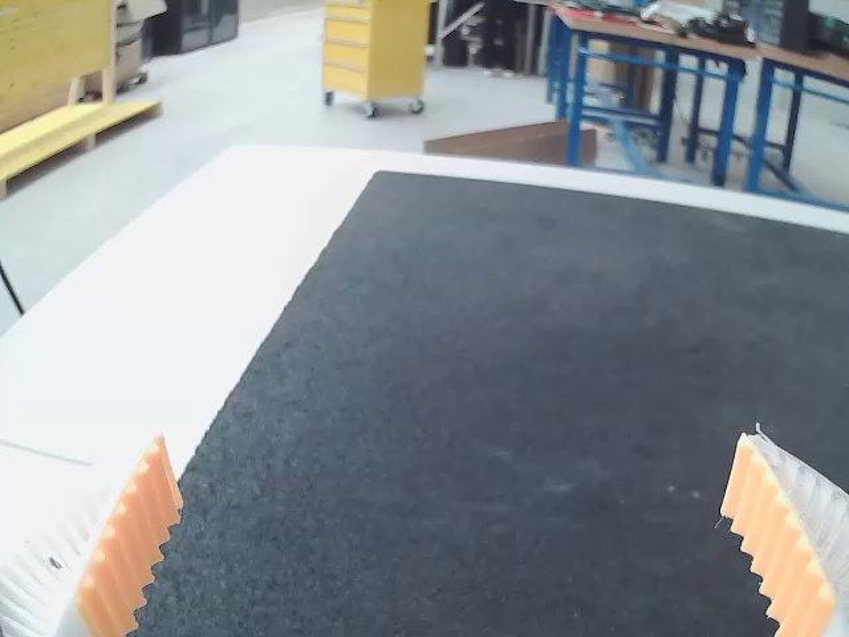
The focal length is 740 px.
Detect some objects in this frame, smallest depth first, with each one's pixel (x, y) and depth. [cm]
black mat: [483, 409], 48.2 cm
blue metal workbench: [766, 74], 286.3 cm
yellow drawer cabinet: [374, 51], 472.6 cm

